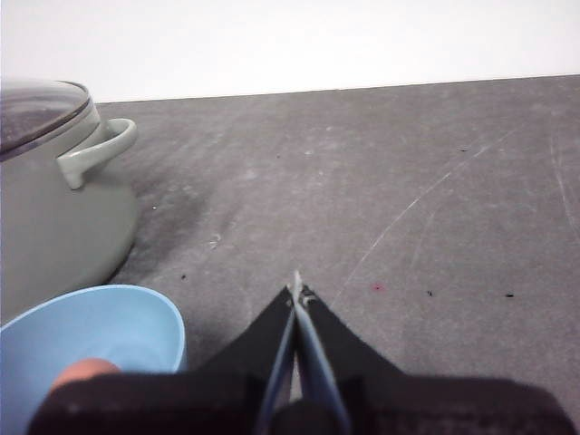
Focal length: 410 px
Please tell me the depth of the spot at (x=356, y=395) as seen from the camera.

2.5 inches.

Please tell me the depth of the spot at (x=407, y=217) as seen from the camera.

14.9 inches.

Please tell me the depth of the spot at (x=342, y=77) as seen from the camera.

28.9 inches.

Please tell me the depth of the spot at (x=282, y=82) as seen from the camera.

29.9 inches.

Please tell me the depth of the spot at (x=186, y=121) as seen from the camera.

26.9 inches.

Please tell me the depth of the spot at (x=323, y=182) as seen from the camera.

17.9 inches.

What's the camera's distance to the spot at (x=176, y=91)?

31.7 inches.

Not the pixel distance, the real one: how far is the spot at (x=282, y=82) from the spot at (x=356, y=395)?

29.6 inches.

